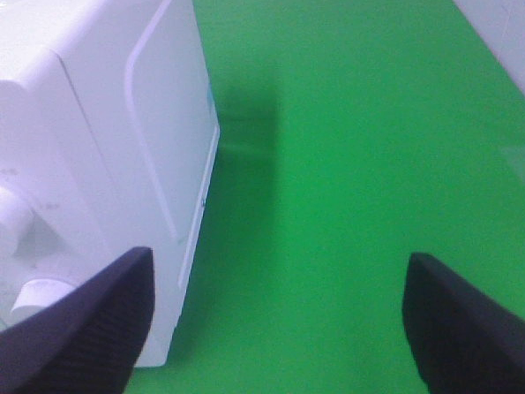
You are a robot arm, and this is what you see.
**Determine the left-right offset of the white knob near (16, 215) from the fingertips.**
126mm left

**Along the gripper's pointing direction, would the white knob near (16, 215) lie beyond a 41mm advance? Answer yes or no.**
yes

